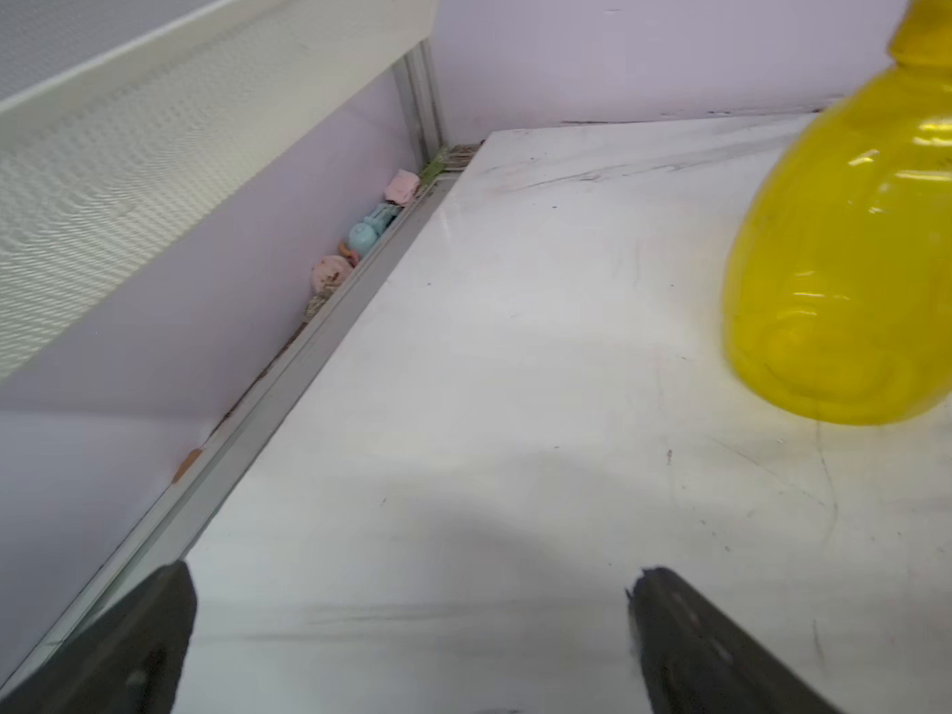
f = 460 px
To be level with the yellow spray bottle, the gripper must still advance 0.075 m.
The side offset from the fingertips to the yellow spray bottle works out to 0.149 m to the right.
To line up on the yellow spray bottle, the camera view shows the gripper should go up.
